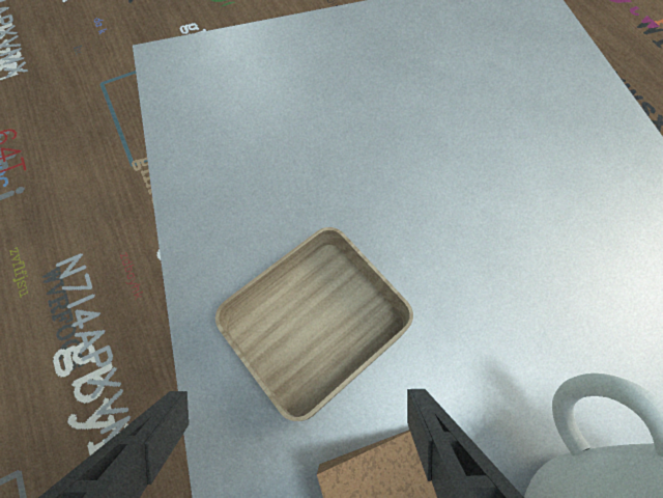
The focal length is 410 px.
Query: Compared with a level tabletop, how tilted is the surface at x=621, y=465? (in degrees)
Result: 87°
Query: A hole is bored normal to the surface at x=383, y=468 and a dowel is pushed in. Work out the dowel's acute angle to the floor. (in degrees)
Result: 57°
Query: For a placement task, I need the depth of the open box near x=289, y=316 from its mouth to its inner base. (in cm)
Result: 2.4 centimeters
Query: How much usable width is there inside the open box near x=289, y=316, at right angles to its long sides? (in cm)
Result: 7.8 centimeters
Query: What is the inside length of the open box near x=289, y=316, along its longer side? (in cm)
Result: 9.1 centimeters
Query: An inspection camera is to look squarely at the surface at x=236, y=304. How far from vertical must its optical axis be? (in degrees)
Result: 89°
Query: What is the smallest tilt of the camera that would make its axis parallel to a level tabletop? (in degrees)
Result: 67°
